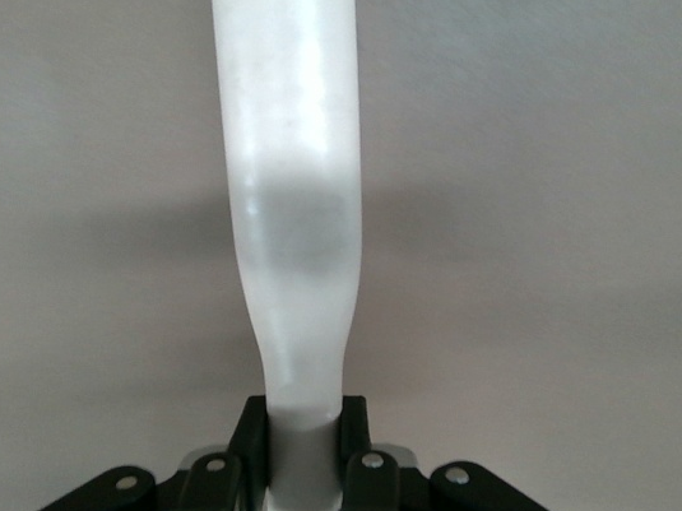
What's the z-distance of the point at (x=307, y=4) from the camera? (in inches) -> Around 5.4in
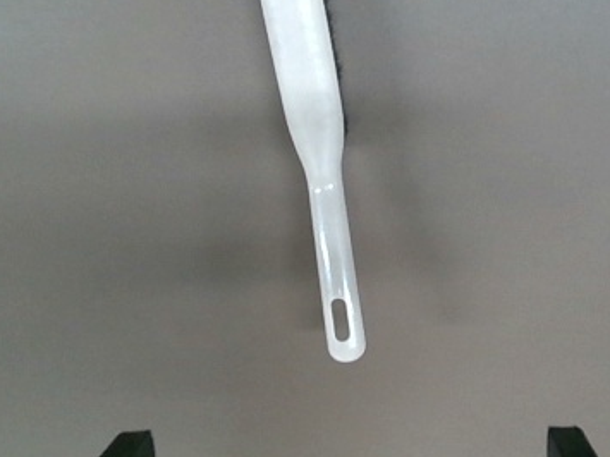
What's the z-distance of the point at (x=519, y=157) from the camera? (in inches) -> Around 18.1in
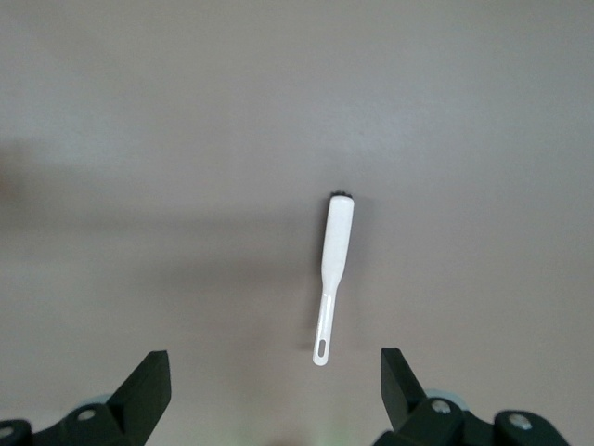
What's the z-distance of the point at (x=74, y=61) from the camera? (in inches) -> Around 23.6in
